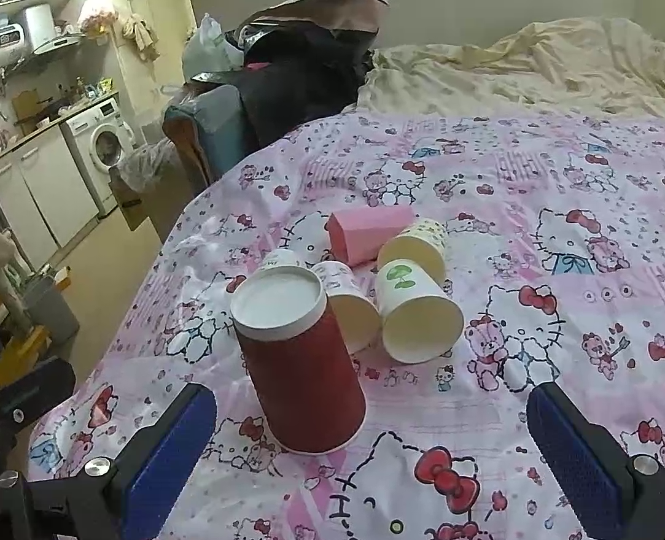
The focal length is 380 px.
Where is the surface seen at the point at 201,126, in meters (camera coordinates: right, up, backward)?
(-0.231, 0.246, -0.596)

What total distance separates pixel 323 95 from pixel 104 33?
2.41m

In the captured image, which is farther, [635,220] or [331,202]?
[331,202]

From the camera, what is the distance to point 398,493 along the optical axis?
22.1cm

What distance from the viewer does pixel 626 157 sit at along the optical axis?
1.696 feet

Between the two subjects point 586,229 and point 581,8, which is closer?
point 586,229

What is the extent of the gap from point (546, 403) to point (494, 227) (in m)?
0.41

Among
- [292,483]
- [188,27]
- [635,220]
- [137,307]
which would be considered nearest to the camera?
[292,483]

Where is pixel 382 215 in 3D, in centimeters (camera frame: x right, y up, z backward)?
(5.8, 6.4, -43.8)

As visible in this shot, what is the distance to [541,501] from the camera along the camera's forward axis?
18.8 centimetres

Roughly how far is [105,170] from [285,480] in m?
2.87

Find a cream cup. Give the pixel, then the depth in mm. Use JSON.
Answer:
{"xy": [414, 251], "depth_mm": 361}

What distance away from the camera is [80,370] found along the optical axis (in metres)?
1.18

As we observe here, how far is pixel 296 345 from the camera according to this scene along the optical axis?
0.702 feet

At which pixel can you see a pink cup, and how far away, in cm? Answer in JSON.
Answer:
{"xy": [368, 233], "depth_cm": 42.2}

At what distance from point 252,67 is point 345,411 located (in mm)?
1144

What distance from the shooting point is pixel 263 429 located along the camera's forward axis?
29.6 cm

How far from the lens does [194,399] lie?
0.10 metres

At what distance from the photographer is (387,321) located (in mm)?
298

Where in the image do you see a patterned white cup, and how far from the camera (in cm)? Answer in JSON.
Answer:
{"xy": [347, 304], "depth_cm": 31.5}
